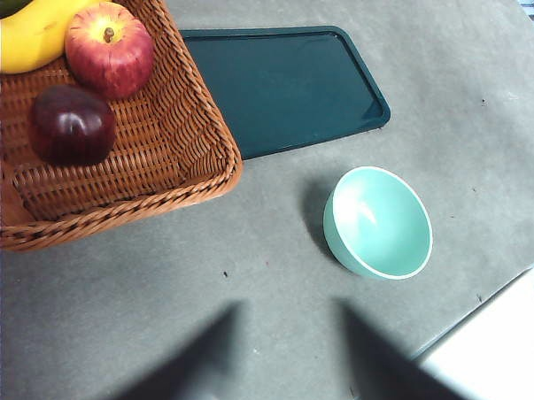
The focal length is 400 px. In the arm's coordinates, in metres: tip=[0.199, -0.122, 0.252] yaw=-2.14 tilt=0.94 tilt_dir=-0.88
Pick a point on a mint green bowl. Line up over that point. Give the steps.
Mint green bowl: pixel (379, 222)
Going straight down, the gripper lands at: (176, 391)
Gap right in the picture: about 0.207 m
Gap up in the picture: about 0.186 m
Picture right, in the arm's axes = (cos(yaw), sin(yaw)) = (cos(-2.14), sin(-2.14)) = (-0.539, -0.842)
Picture up, in the arm's axes = (-sin(yaw), cos(yaw)) = (0.842, -0.539)
Move = gap right * picture right + gap up * picture up = 0.207 * (-0.539, -0.842) + 0.186 * (0.842, -0.539) = (0.045, -0.275) m
Goal = tip + move = (0.199, -0.122) + (0.045, -0.275) = (0.244, -0.397) m
Length of the move = sqrt(0.045^2 + (-0.275)^2) = 0.279 m
Lined up to begin with (within 0.02 m)? 0.279 >= 0.02, so no
